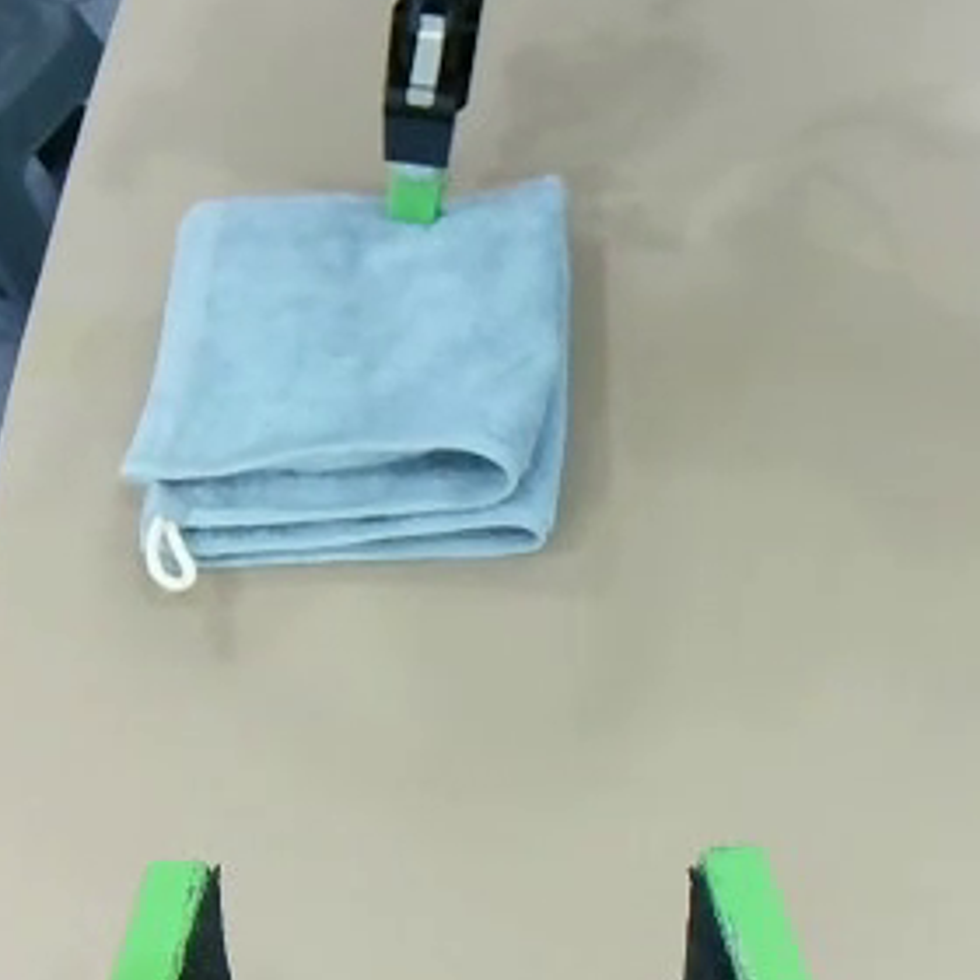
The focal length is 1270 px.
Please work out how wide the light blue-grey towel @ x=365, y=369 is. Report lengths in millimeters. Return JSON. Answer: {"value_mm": 177}
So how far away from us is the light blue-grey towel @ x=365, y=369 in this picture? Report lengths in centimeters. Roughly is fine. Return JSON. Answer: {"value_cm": 53}
